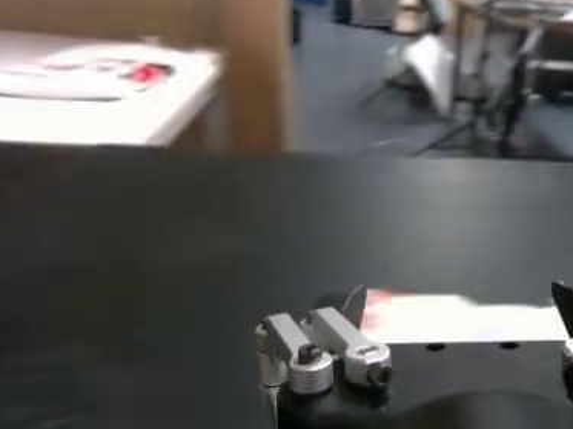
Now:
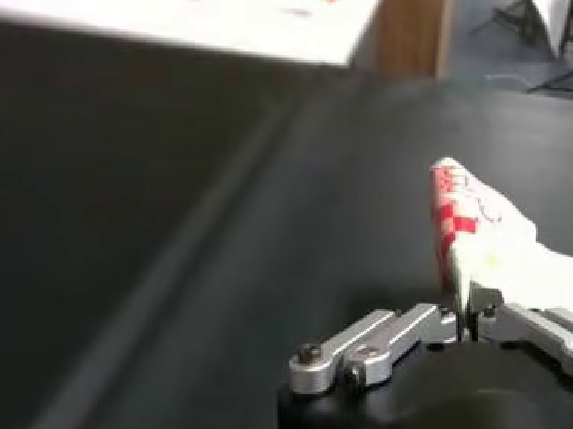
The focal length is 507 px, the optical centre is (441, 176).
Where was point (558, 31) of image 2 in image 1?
[446, 93]
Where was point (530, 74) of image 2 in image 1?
[421, 136]
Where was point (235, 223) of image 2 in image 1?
out of view
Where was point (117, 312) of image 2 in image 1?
out of view
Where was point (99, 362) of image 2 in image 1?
out of view
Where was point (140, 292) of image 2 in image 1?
out of view
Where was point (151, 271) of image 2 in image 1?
out of view
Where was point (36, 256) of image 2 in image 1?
out of view
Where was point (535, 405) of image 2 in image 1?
on the gripper
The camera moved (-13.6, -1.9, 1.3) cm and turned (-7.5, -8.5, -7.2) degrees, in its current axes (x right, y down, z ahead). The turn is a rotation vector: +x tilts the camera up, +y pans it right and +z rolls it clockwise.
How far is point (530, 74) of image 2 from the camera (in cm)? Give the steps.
Same point in image 1: (421, 136)
Lens distortion: small
With the camera's turn undone = (421, 136) rotated by (7.5, 8.5, 7.2) degrees = (506, 70)
Shift in x = 506 − 530 = -24 px
Pixels from centre = 506 − 441 = 65 px
Depth = (focal length × move right − pixels from centre × move ahead) / shift = (507 × (-13.6) − 65 × 1.3) / (-24) = (-6895.2 − 84.5) / (-24) = -6979.7 / (-24) = 290.8 cm
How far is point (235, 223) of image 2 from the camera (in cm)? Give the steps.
Same point in image 1: out of view, so can't triangulate
Depth by eye ≈ 33.8 cm
